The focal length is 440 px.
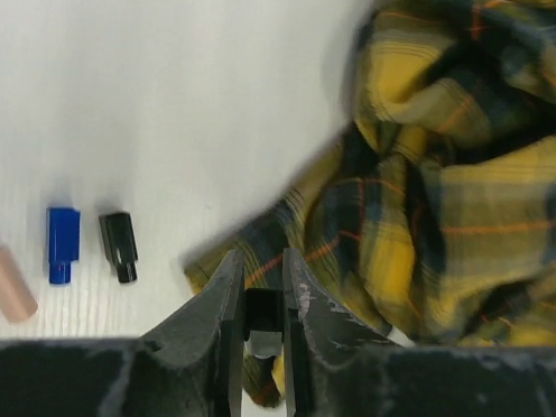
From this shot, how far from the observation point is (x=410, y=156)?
10.61 inches

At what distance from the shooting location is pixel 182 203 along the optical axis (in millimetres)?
225

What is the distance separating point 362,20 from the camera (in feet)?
0.933

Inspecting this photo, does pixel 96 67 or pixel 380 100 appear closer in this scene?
pixel 96 67

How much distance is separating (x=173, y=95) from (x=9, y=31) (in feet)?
0.238

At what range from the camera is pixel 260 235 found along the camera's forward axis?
0.241m

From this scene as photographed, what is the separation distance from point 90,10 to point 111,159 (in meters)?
0.066

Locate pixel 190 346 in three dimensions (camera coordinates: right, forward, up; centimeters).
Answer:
(-1.5, 7.2, -2.3)

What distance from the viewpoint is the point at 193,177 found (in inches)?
8.93

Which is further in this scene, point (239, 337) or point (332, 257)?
point (332, 257)

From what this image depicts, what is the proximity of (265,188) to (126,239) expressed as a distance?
0.087 m

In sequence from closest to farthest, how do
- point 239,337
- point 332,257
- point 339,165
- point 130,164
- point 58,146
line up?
point 239,337, point 58,146, point 130,164, point 332,257, point 339,165

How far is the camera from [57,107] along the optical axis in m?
0.184

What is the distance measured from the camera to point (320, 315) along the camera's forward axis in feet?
0.296

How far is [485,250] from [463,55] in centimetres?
11.9

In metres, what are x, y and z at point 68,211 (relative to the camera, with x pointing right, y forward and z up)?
(-0.088, 0.183, -0.001)

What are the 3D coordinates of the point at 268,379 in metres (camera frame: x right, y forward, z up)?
(-0.006, 0.258, -0.101)

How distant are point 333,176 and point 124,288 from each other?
0.136 metres

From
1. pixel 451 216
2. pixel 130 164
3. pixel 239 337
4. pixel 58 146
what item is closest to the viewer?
pixel 239 337

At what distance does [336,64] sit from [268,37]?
0.177 feet

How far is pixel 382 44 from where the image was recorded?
0.833ft

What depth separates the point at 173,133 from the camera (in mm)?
217
